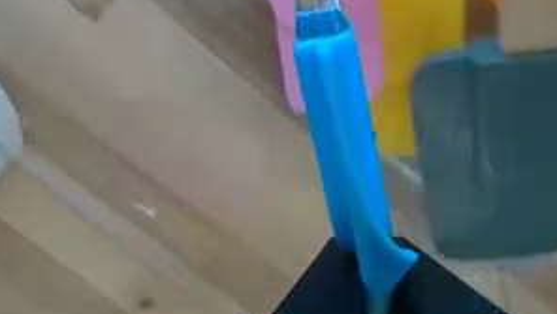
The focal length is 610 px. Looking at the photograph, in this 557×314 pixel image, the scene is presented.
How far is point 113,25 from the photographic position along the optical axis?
19.7 centimetres

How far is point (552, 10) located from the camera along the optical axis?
0.131 metres

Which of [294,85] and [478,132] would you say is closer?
[478,132]

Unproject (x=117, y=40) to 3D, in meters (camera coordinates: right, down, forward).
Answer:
(-0.051, -0.037, 0.199)

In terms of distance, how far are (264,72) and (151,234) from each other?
0.076 metres

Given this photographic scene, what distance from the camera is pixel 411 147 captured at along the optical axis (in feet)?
0.598

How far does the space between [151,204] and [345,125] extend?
0.142 m

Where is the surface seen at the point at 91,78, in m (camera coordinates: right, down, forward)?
(-0.061, -0.026, 0.207)

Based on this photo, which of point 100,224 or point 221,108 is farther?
point 100,224

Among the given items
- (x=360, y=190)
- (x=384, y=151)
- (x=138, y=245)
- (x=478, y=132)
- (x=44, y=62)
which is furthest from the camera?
(x=138, y=245)

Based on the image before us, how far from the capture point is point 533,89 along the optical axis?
0.143m

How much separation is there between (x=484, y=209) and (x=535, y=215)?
0.014 m

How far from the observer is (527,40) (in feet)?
0.445

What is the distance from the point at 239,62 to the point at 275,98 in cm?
1.6

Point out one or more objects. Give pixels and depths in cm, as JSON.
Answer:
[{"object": "grey spatula", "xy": [541, 141], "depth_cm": 15.3}, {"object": "slim blue spatula", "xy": [343, 151], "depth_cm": 9.1}]

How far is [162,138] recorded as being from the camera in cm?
21.0

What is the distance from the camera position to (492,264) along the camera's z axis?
0.204 meters

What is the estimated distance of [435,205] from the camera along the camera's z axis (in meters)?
0.181
